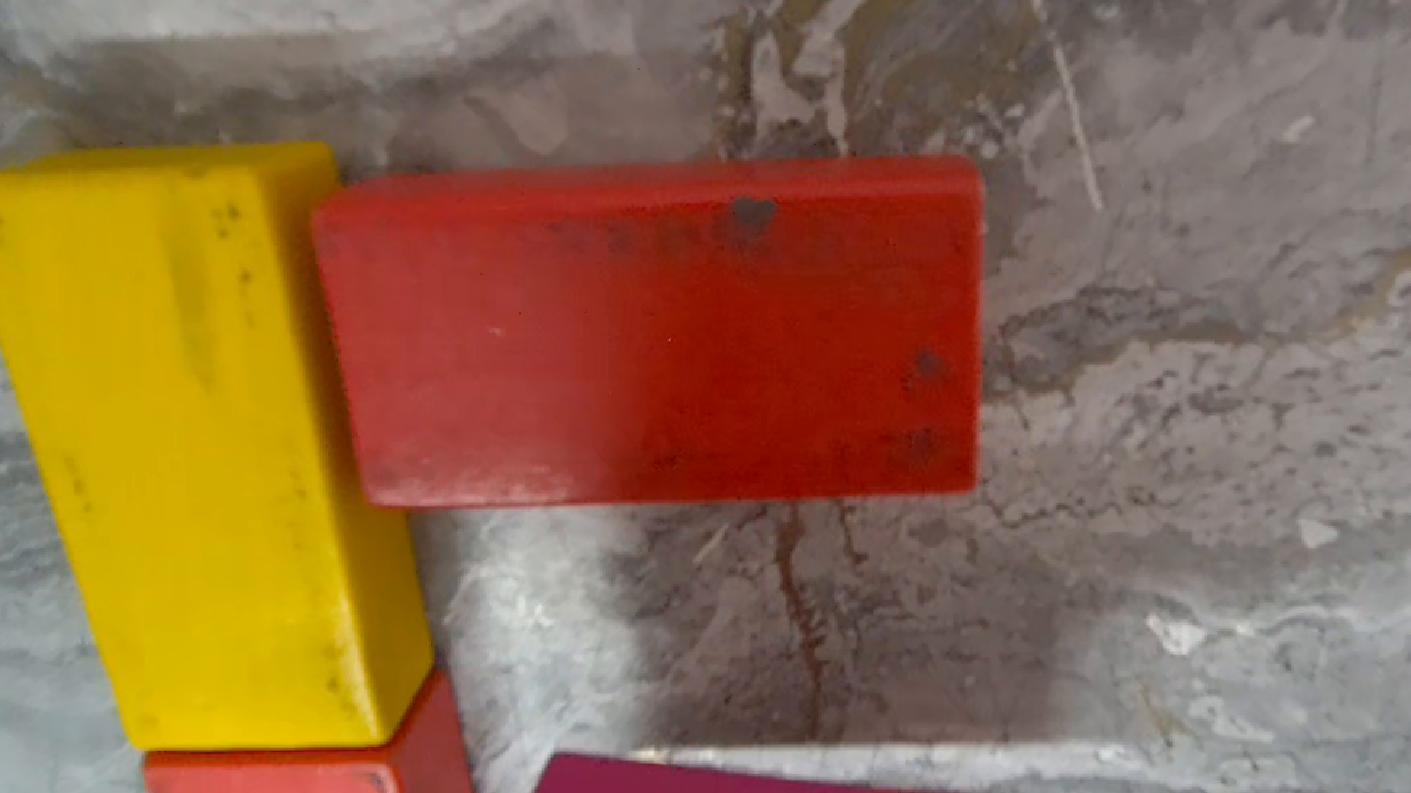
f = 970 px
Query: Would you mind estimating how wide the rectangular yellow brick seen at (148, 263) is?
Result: 0.030 m
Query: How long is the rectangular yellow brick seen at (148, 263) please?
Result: 0.061 m
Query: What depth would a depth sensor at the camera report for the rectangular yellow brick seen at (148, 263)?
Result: 0.090 m
